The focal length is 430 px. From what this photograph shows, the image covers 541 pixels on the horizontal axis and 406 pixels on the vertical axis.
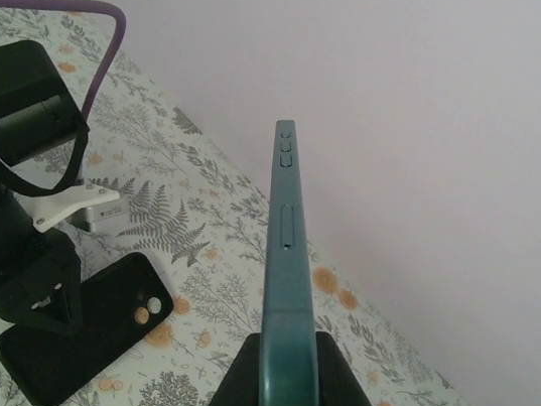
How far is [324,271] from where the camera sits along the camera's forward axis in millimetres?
598

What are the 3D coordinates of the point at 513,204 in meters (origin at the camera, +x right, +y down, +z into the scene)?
(0.253, 0.001, 0.439)

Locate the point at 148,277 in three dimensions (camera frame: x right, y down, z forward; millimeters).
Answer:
(-130, 79, 465)

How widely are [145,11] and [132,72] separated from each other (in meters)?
0.090

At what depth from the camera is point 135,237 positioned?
0.496m

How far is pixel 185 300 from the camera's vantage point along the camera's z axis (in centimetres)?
47.6

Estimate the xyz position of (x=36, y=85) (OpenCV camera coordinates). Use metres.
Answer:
(-0.145, -0.073, 0.274)

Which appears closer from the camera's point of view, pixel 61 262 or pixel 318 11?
pixel 61 262

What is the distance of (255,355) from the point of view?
0.261 feet

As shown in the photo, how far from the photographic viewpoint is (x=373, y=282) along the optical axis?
589mm

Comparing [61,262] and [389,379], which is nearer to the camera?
[61,262]

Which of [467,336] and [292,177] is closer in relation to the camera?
[292,177]

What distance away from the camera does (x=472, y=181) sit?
0.454 meters

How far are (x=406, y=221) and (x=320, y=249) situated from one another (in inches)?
5.53

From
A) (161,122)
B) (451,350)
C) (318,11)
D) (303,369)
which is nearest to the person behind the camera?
(303,369)

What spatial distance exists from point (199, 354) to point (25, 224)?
216 millimetres

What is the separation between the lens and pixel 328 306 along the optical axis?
56.4cm

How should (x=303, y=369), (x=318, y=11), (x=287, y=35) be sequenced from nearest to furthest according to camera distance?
(x=303, y=369)
(x=318, y=11)
(x=287, y=35)

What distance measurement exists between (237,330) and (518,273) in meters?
0.318

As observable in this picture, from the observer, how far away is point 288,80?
53.6cm

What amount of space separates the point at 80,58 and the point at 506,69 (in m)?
0.551

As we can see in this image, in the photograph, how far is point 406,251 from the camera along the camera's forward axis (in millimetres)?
538

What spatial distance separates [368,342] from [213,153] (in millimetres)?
339
